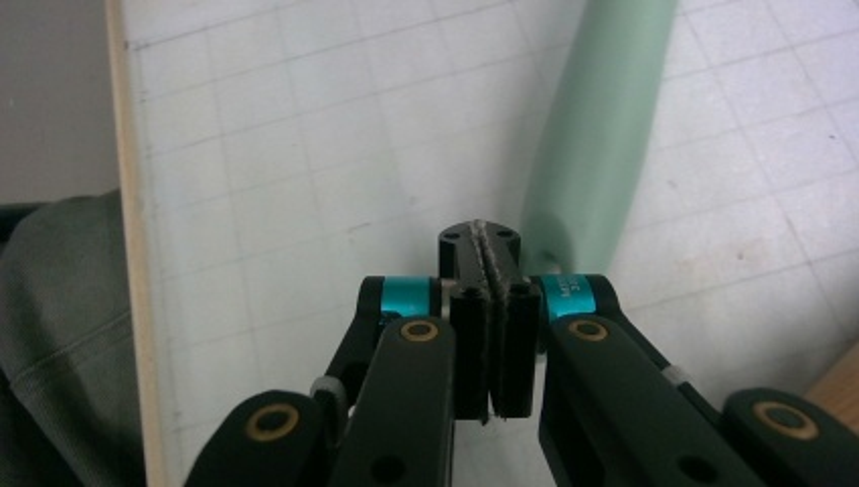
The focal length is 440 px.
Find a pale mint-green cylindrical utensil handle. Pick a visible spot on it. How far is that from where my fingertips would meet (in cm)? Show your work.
Where the fingertips would meet: at (464, 268), depth ~ 11.2 cm
Pale mint-green cylindrical utensil handle: at (596, 132), depth ~ 12.2 cm
Forward = object depth - fingertip depth = 12.2 - 11.2 = 1.0 cm
Right of the fingertips ~ 3.7 cm
Down from the fingertips ~ -3.7 cm
Total distance = sqrt(forward**2 + right**2 + down**2) = sqrt(1.0**2 + 3.7**2 + (-3.7)**2) = 5.3 cm
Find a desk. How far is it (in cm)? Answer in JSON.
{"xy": [130, 203], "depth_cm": 12.9}
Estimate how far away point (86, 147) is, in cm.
84.2
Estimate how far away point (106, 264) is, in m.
0.207
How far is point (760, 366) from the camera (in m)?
0.106
